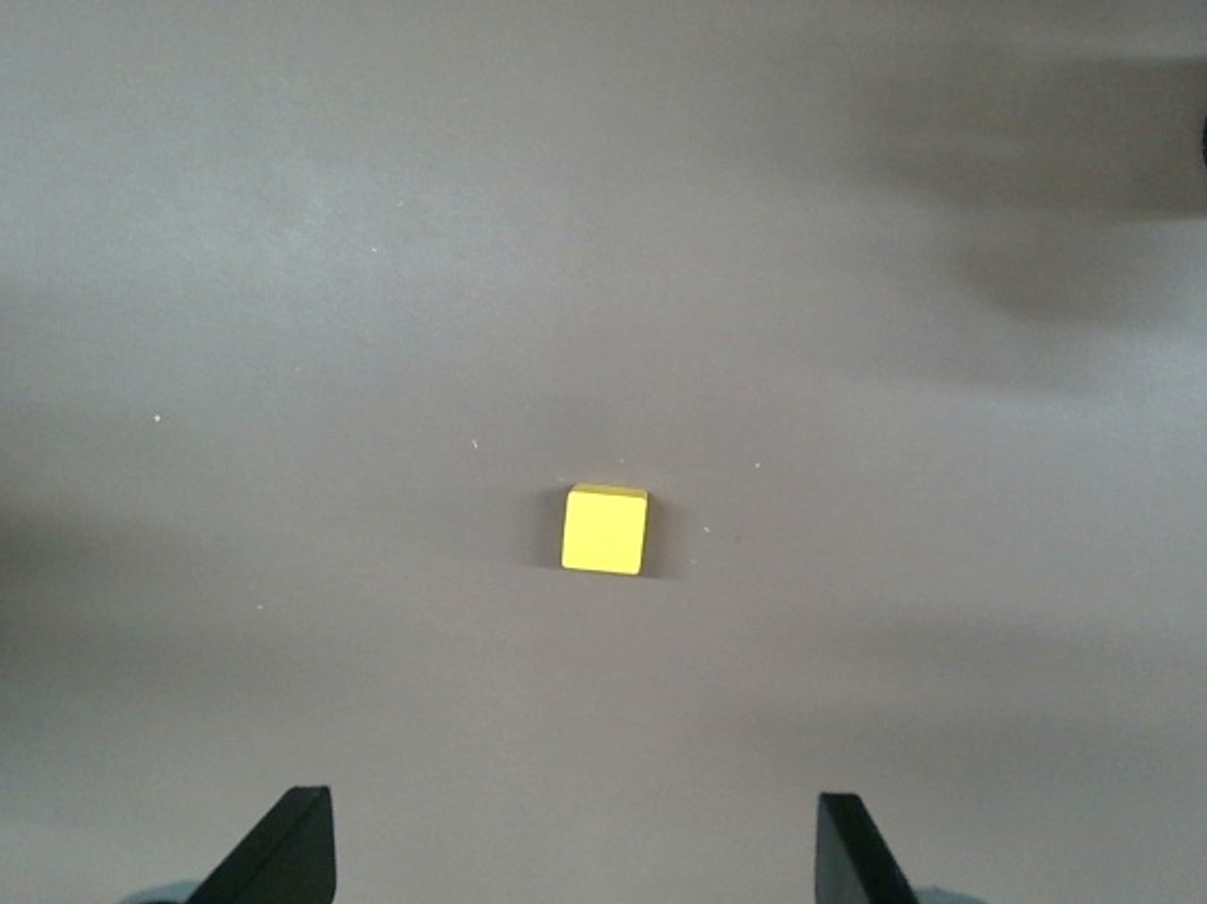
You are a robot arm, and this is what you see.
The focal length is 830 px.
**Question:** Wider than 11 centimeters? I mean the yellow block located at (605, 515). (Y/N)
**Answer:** N

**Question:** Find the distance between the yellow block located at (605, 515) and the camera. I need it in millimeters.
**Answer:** 515 millimeters

